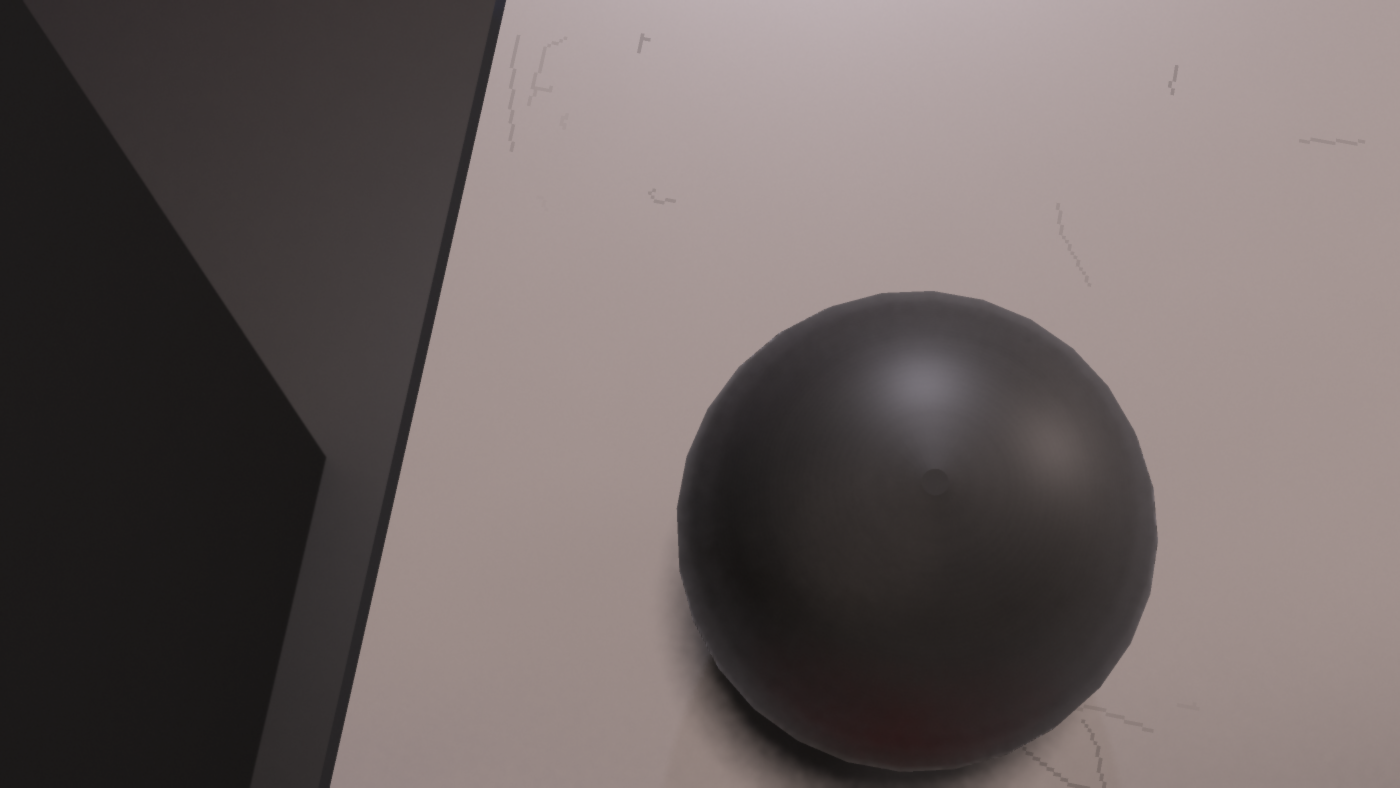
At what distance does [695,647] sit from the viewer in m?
0.398

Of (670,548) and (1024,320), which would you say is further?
(670,548)

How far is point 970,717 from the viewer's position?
0.346 metres

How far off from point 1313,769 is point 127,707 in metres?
0.720

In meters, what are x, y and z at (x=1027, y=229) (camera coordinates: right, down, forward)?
(0.051, -0.026, 0.414)

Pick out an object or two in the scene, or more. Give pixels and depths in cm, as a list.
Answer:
- ball (916, 531): 33.5 cm

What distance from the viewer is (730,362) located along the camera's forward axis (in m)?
0.409

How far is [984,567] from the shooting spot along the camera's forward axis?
33.6cm

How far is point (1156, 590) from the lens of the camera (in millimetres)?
400

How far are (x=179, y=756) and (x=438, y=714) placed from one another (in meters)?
0.783

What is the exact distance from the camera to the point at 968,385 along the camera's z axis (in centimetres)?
34.2

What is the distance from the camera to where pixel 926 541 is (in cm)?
33.5

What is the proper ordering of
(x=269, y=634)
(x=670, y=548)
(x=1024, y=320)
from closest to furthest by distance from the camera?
(x=1024, y=320) < (x=670, y=548) < (x=269, y=634)

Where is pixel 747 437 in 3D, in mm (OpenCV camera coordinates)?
(6, 6, 349)

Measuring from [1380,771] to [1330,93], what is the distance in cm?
10.7

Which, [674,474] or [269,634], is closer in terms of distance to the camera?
[674,474]

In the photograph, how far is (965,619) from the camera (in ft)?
1.105

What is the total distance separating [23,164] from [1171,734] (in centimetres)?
48.9
